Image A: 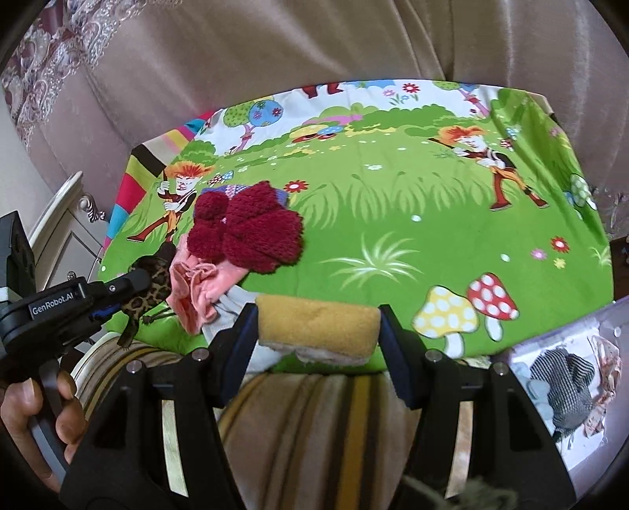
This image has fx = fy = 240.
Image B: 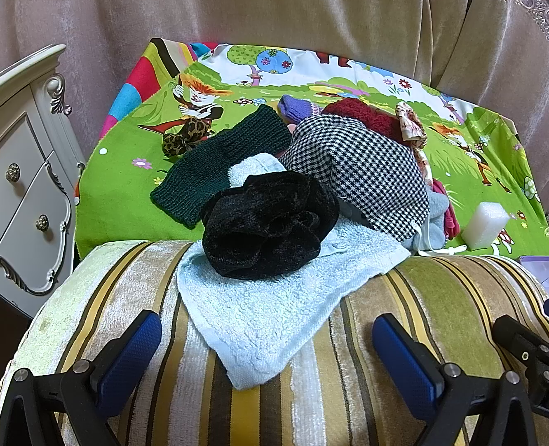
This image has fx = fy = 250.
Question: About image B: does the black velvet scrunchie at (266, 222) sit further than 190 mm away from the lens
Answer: no

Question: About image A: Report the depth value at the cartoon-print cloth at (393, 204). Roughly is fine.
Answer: Maybe 297 mm.

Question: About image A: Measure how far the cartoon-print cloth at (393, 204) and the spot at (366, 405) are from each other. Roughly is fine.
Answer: Best guess: 238 mm.

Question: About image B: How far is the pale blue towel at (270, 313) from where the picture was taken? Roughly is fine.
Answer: 106 mm from the camera.

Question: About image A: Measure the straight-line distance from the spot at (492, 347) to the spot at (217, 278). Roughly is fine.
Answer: Roughly 284 mm.

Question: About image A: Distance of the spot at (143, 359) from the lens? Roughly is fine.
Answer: Maybe 183 mm.

